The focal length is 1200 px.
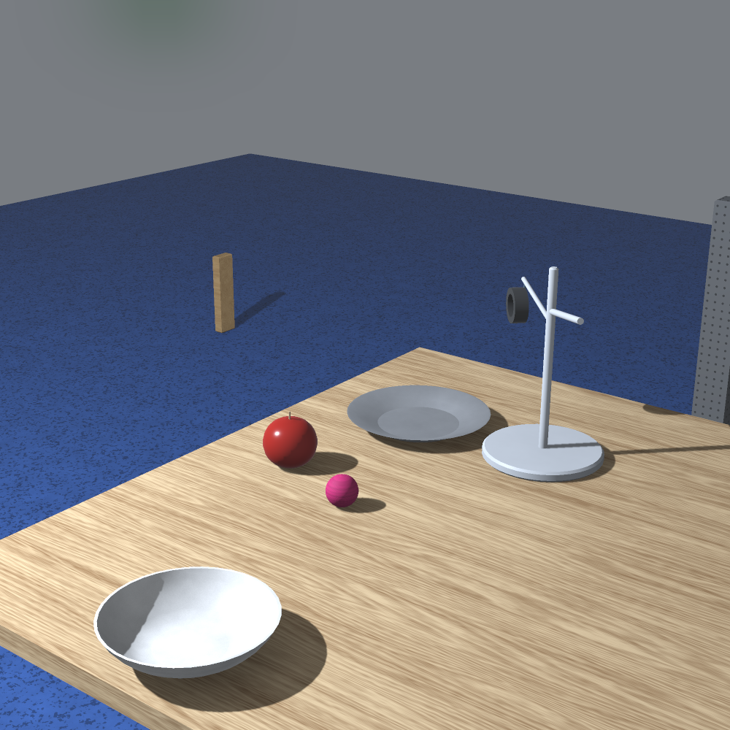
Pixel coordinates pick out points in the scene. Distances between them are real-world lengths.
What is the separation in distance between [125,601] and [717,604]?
23.72 inches

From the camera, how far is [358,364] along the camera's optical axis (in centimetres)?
403.6

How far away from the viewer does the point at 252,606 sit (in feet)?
3.891

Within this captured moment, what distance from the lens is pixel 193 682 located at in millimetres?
1102

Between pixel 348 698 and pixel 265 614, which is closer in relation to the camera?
pixel 348 698

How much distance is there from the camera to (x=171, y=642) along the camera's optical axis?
3.792 feet

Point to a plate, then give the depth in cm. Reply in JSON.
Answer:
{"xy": [418, 413], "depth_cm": 169.6}

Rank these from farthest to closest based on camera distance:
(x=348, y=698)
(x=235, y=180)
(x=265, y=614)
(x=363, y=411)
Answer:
(x=235, y=180), (x=363, y=411), (x=265, y=614), (x=348, y=698)

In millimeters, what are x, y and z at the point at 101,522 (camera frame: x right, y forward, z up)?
(-307, 1394, -183)

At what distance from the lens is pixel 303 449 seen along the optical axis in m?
1.504

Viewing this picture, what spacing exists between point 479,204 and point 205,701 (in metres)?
5.422

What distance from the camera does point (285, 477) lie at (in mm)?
1508

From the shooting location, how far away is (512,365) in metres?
4.036

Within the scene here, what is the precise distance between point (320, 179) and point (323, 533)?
5.700m

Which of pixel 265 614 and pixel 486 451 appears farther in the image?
pixel 486 451

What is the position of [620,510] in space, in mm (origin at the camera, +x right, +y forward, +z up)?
(305, 1428, -174)

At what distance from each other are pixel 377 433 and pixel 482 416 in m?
0.161

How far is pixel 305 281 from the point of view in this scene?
195.41 inches
